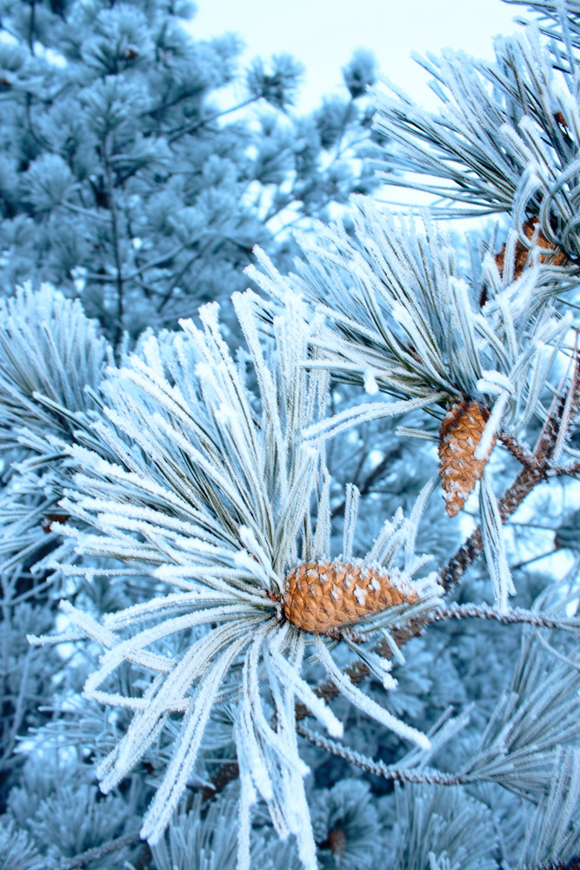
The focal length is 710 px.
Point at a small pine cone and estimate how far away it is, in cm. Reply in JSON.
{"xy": [338, 595], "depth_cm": 25.5}
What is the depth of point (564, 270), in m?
0.299
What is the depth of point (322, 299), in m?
0.329
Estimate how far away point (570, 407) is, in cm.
30.0
